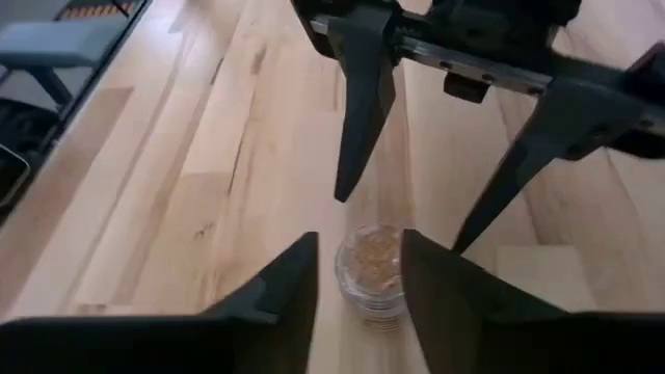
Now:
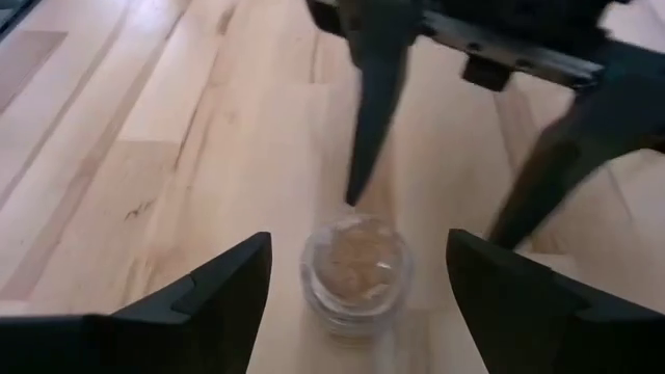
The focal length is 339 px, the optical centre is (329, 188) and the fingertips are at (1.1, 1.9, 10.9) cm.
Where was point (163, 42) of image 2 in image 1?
[209, 87]
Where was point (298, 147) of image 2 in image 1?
[328, 168]
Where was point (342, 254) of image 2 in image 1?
[366, 255]
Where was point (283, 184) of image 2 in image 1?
[317, 200]
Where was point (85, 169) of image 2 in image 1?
[159, 201]
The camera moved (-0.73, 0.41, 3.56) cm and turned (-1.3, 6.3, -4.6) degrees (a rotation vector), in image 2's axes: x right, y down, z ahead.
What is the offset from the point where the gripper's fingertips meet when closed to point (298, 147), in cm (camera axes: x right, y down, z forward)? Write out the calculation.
In image 1: (328, 168)
Lens distortion: small
Without the rotation = (328, 168) rotated by (1.3, -6.3, 4.6) degrees = (293, 159)
Parallax in y = 159 − 147 = 12 px
Pixels from centre = 159 − 188 = -29 px
Depth = (focal length × move down − pixels from centre × move ahead) / parallax = (339 × 0.41 − (-29) × 3.56) / 12 = (138.99 − (-103.24)) / 12 = 242.23 / 12 = 20.2 cm
Right of the camera = (x − centre x) × depth / focal length = (298 − 329) × 20.2 / 339 = -1.8 cm
Down from the camera = (y − centre y) × depth / focal length = (147 − 188) × 20.2 / 339 = -2.4 cm
From the fingertips = (right, down, depth) − fingertips = (-1.8, -2.4, 20.2) − (1.1, 1.9, 10.9) = (-2.9, -4.3, 9.3) cm
Between the fingers? no
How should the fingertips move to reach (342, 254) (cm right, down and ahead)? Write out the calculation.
In image 1: (366, 255)
Lens distortion: small
Without the rotation = (366, 255) rotated by (1.3, -6.3, 4.6) degrees = (323, 248)
Parallax in x = 323 − 342 = -19 px
Pixels from centre = 323 − 329 = -6 px
Depth = (focal length × move right − pixels from centre × move ahead) / parallax = (339 × (-0.73) − (-6) × 3.56) / (-19) = (-247.47 − (-21.36)) / (-19) = -226.11 / (-19) = 11.9 cm
Right of the camera = (x − centre x) × depth / focal length = (342 − 329) × 11.9 / 339 = 0.5 cm
Down from the camera = (y − centre y) × depth / focal length = (254 − 188) × 11.9 / 339 = 2.3 cm
From the fingertips = (right, down, depth) − fingertips = (0.5, 2.3, 11.9) − (1.1, 1.9, 10.9) = (-0.6, 0.4, 1.0) cm
Between the fingers? maybe
